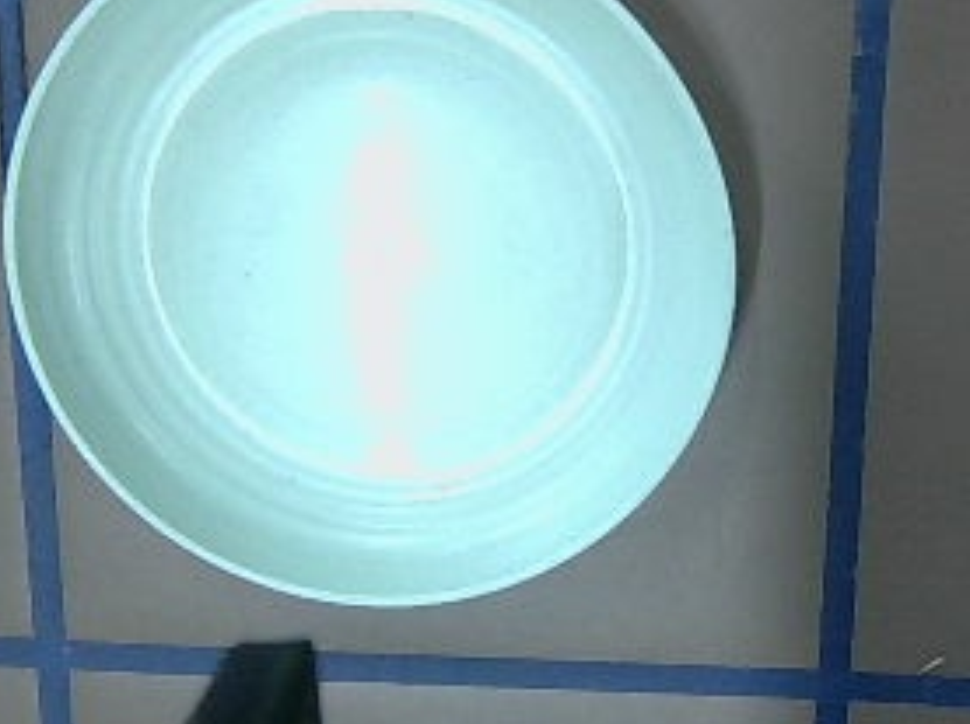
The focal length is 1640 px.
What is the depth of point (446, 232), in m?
0.46
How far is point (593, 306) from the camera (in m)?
0.46
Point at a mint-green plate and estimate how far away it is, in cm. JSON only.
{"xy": [372, 239], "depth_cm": 45.8}
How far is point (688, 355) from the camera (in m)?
0.45
